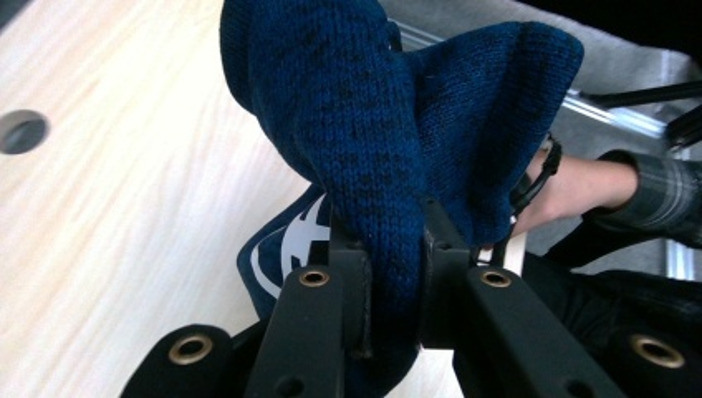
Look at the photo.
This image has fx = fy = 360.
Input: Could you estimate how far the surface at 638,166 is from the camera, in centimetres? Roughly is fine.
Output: Roughly 34 cm.
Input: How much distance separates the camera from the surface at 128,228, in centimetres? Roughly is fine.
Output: Roughly 33 cm.
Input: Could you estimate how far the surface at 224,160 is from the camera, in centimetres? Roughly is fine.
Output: Roughly 36 cm.
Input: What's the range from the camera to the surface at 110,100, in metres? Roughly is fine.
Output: Roughly 0.37 m.
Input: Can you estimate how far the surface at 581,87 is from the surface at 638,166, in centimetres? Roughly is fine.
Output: Roughly 143 cm.
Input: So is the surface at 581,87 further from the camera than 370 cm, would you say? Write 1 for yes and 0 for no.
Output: 0
